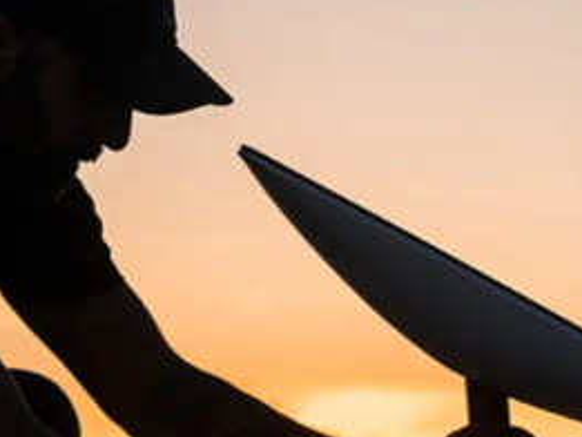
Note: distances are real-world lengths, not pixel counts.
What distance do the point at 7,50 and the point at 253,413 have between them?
3.62 feet

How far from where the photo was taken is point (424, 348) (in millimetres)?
3578

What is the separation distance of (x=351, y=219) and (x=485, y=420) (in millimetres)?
558

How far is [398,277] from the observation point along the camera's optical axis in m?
3.45

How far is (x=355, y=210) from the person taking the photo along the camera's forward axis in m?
3.46

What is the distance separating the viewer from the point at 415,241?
3399 mm

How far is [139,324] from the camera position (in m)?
4.27

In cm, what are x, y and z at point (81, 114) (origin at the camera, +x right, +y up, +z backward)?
(-45, 23, -370)

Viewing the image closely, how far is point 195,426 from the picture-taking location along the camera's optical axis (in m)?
4.18

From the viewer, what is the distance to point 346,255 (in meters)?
3.54

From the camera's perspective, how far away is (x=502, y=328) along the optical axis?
333 centimetres

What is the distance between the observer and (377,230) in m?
3.42

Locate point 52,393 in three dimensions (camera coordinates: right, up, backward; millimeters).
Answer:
(-572, -419, -4056)

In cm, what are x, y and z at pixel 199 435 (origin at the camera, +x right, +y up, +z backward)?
(-22, -53, -417)
